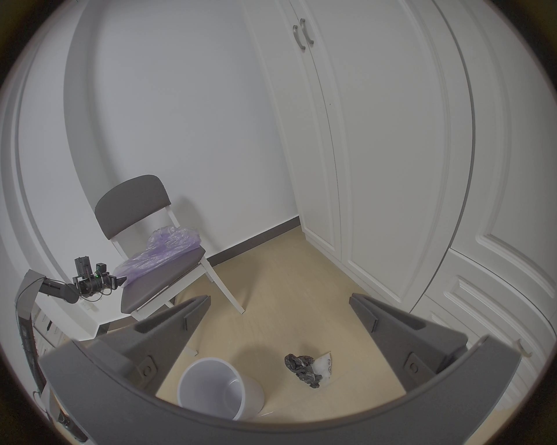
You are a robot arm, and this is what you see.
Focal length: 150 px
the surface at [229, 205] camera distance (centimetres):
100.1
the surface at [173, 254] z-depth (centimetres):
48.2
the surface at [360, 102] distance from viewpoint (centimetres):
29.2
